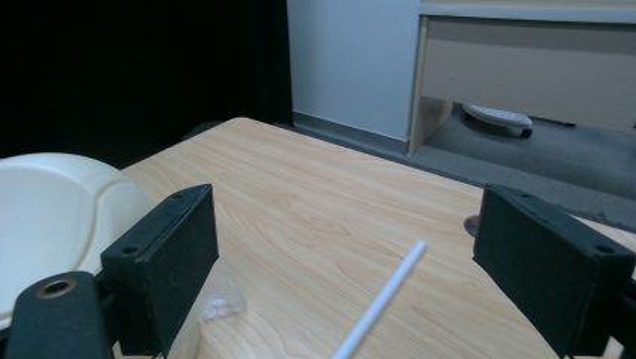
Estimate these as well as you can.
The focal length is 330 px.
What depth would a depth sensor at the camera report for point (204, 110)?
1.72 m
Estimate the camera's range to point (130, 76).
1.36 m
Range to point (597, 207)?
1.30 m
